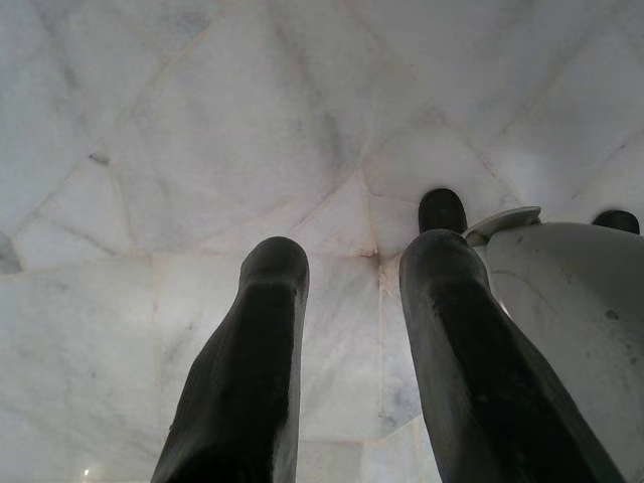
how far away is the white marble floor located at (201, 140) from the surface at (458, 87)
Answer: 14.9 inches
From the camera, how far is the surface at (71, 349)?
Answer: 26.4 inches
I'd like to know the distance between the surface at (533, 162) and the surface at (537, 58).
Answer: 5.5 inches
I wonder if the surface at (233, 312) is further away from the camera than the surface at (520, 187).
Answer: no
Compute the norm of the vector from the surface at (233, 312) to the surface at (520, 187).
Answer: 23.4 inches
